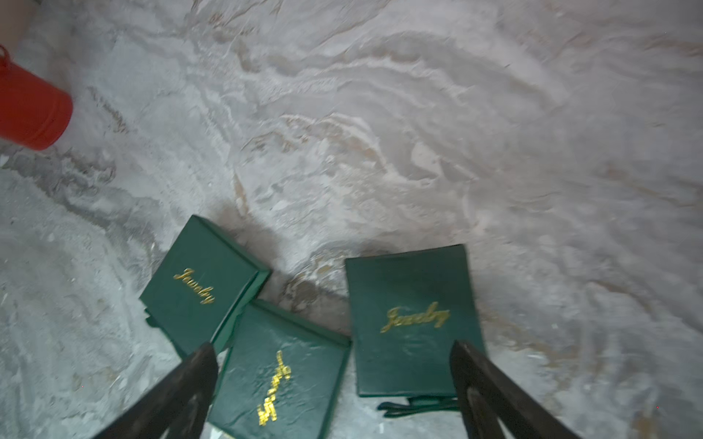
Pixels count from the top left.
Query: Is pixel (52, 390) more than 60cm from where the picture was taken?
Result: no
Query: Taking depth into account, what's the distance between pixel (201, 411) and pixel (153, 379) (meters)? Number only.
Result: 0.215
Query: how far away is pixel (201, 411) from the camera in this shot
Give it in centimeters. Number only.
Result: 8.6
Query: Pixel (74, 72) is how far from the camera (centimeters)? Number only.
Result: 37.3
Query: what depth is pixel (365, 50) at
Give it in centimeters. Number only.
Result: 26.5
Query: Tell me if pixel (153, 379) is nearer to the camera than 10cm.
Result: no
